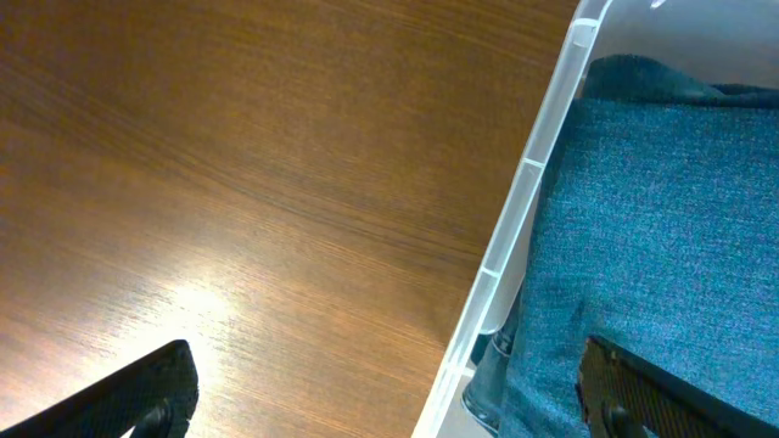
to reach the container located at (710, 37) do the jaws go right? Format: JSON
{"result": true}
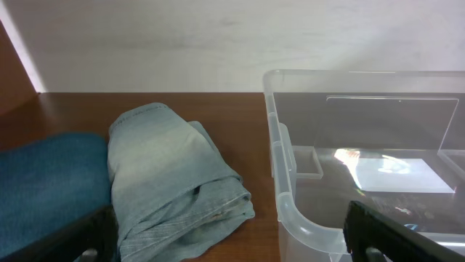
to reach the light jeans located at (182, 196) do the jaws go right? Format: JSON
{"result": false}
